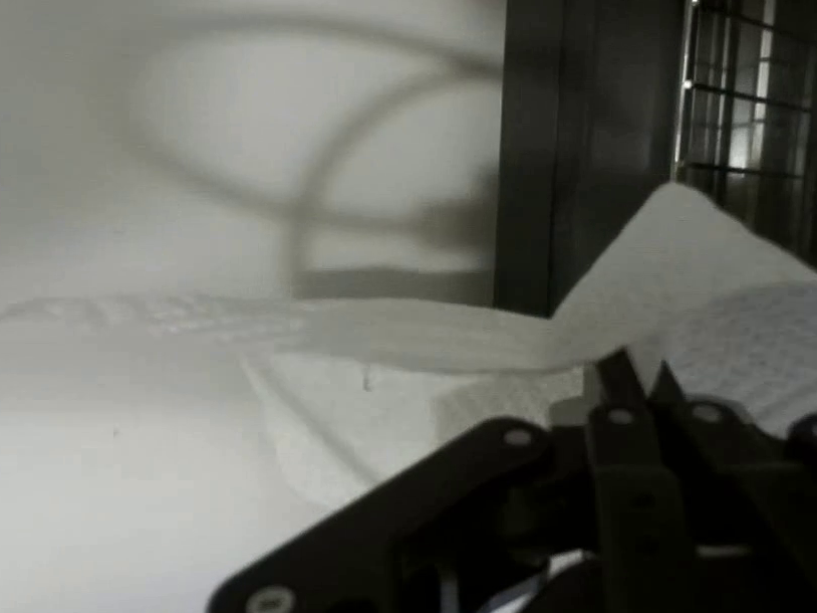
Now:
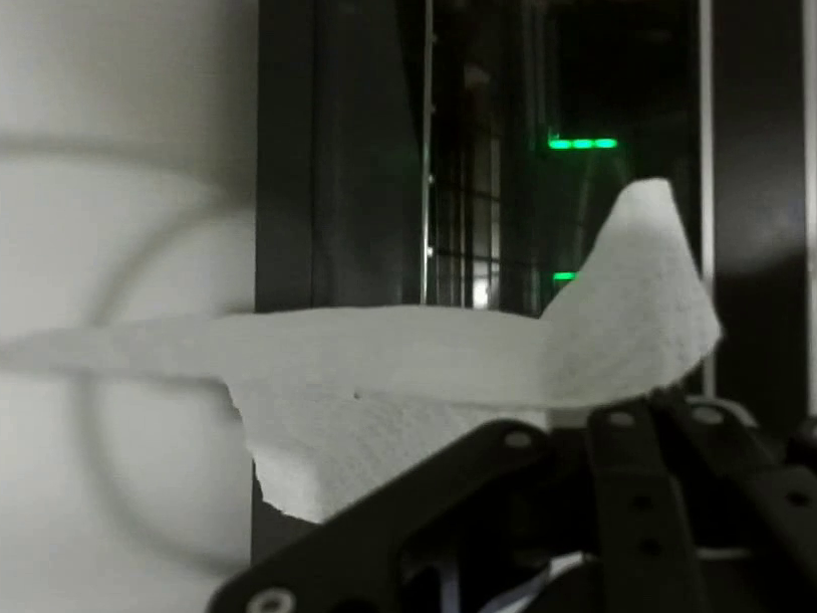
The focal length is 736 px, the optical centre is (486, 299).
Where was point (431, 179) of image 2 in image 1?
[695, 2]
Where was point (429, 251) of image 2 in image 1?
[686, 87]
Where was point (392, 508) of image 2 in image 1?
on the gripper
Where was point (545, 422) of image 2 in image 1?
on the gripper
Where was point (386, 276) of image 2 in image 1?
[635, 116]
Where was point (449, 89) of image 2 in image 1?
out of view
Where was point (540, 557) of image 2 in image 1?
on the gripper
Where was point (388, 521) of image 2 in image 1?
on the gripper
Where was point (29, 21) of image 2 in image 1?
out of view
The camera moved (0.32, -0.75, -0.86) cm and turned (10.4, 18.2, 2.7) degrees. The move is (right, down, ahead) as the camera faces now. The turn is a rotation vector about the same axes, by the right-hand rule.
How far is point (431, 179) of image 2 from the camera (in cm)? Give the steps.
Match in image 1: (695, 2)
Lens distortion: small
With the camera's turn undone = (695, 2) rotated by (-10.4, -18.2, -2.7) degrees = (441, 153)
Shift in y = 153 - 179 = -26 px
Pixels from centre = 153 - 299 = -146 px
Depth = (focal length × move down - pixels from centre × move ahead) / shift = (736 × (-0.75) - (-146) × (-0.86)) / (-26) = (-552 - 125.56) / (-26) = -677.56 / (-26) = 26.1 cm
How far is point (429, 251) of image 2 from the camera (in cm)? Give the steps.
Match in image 1: (686, 87)
Lens distortion: small
With the camera's turn undone = (686, 87) rotated by (-10.4, -18.2, -2.7) degrees = (438, 228)
Shift in y = 228 - 251 = -23 px
Pixels from centre = 228 - 299 = -71 px
Depth = (focal length × move down - pixels from centre × move ahead) / shift = (736 × (-0.75) - (-71) × (-0.86)) / (-23) = (-552 - 61.06) / (-23) = -613.06 / (-23) = 26.7 cm
